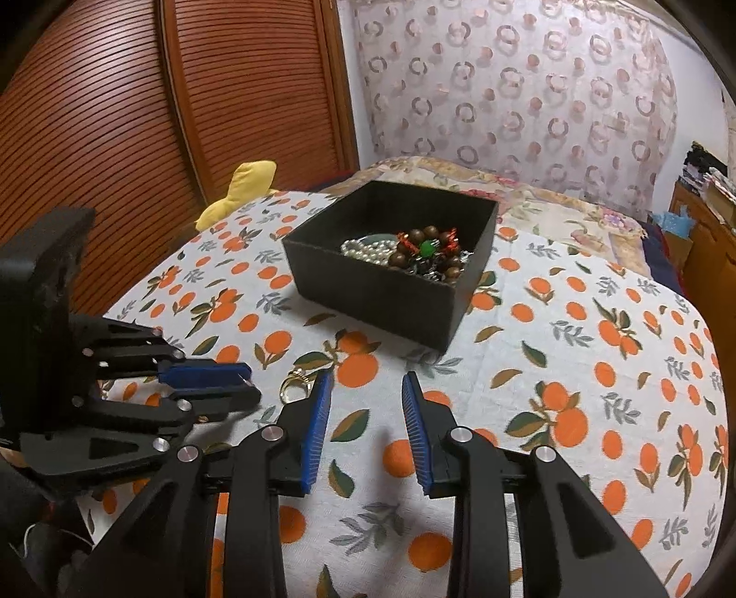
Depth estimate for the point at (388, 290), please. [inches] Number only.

7

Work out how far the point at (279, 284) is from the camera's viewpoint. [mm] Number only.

252

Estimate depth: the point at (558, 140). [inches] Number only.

50

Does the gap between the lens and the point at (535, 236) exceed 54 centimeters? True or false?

False

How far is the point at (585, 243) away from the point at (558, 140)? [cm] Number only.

116

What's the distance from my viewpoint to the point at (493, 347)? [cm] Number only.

18

